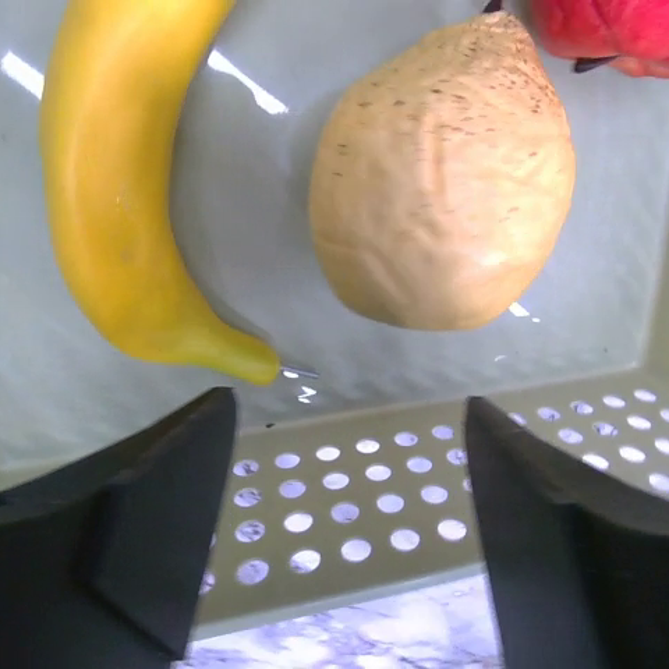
Which direction and how far sideways to align the fingertips with the yellow banana located at [124, 59]?
left by 0.053 m

The yellow banana located at [124, 59] — how far ahead of the fingertips along the approach axis?
0.056 m

